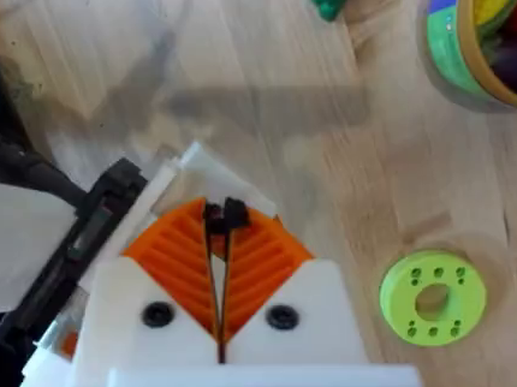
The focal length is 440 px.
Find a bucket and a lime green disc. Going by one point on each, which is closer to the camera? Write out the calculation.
Bucket: at (452, 31), depth ≈ 30.4 cm
Lime green disc: at (434, 290), depth ≈ 41.2 cm
Comparison: 30.4 < 41.2
Closer to the camera: bucket
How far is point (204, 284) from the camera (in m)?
0.15
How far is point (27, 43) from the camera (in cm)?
38.2
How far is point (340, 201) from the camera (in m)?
0.40
